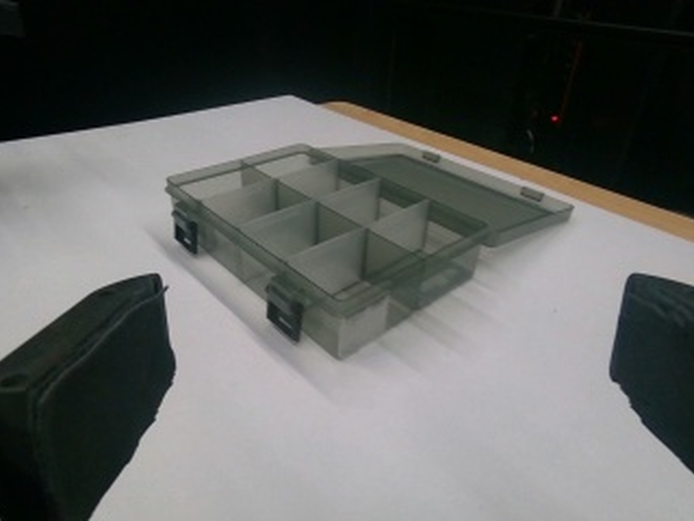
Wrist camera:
(1) What's the as-the-crow-flies distance from the surface at column 358, row 111 to the surface at column 289, row 398, in centimeters? Round it. Leave out the unit.
Solution: 58
(2) Say whether the surface at column 155, row 202 sits closer to the lens than the surface at column 662, row 179 does. Yes or no?
Solution: Yes
(3) Between the surface at column 55, row 157 and the surface at column 612, row 404, which is at greater depth?
Solution: surface at column 55, row 157
(4) Depth estimate for the surface at column 358, row 111, please. (Unit: centimeters) Round it. Leave out the unit.
Solution: 72
(5) Find which of the surface at column 371, row 209 and the surface at column 289, row 398 lies farther from the camera.
Solution: surface at column 371, row 209
(6) how far apart the surface at column 371, row 209 and the surface at column 155, row 202
(Unit: centimeters) Round it. Leave out the unit.
Solution: 19
(7) how far between the surface at column 612, row 404 and the surface at column 55, row 157
(Unit: centimeters) Round it. Leave out the unit.
Solution: 53
